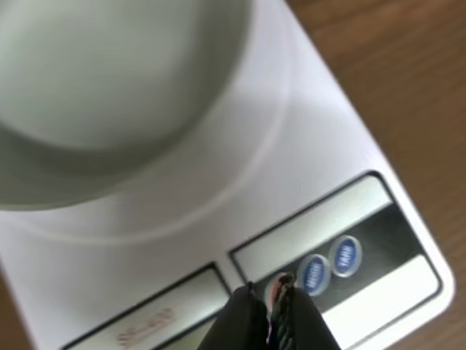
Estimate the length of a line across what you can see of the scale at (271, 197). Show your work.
Real size ≈ 15.2 cm
Edge pixels: (32, 341), (364, 126)
Apparent size = √((364 − 32)² + (341 − 126)²) = 396 px
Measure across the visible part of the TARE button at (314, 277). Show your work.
Real size ≈ 1.5 cm
Edge pixels: (314, 254), (314, 295)
Apparent size = 295 − 254 = 41 px
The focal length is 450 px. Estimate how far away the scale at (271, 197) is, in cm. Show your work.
Distance = focal length × real size ÷ apparent size = 450 × 15.2 ÷ 396 = 17.3 cm
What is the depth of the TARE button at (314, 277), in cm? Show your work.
Distance = focal length × real size ÷ apparent size = 450 × 1.5 ÷ 41 = 16.5 cm
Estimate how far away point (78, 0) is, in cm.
17.6
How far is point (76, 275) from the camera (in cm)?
17.1
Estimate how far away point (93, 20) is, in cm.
17.5
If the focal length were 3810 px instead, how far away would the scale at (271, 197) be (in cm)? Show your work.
Distance = focal length × real size ÷ apparent size = 3810 × 15.2 ÷ 396 = 146.2 cm
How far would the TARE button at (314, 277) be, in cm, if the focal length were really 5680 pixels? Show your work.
Distance = focal length × real size ÷ apparent size = 5680 × 1.5 ÷ 41 = 207.8 cm
